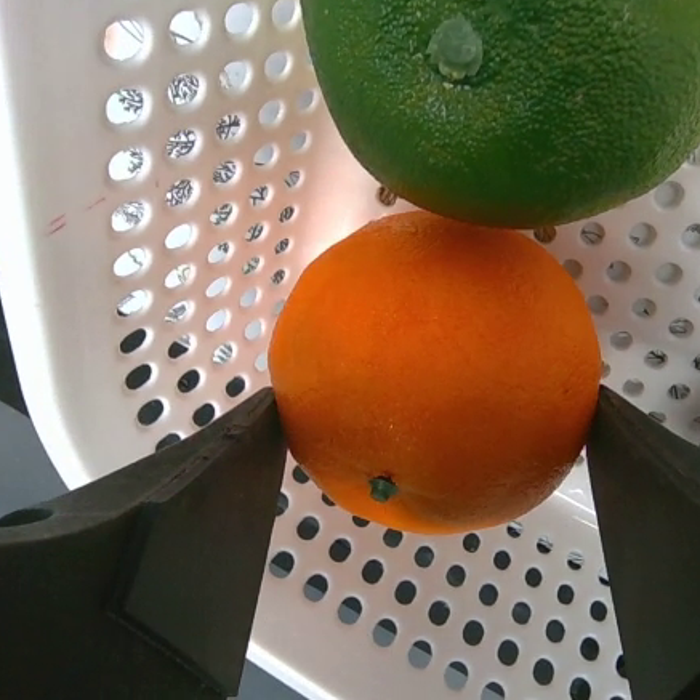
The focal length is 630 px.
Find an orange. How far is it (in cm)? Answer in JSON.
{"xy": [436, 356], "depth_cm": 11.6}
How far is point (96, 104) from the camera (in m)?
0.102
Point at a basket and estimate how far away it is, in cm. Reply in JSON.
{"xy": [76, 252], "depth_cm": 11.5}
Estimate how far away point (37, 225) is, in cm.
10.5
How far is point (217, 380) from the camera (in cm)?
17.4
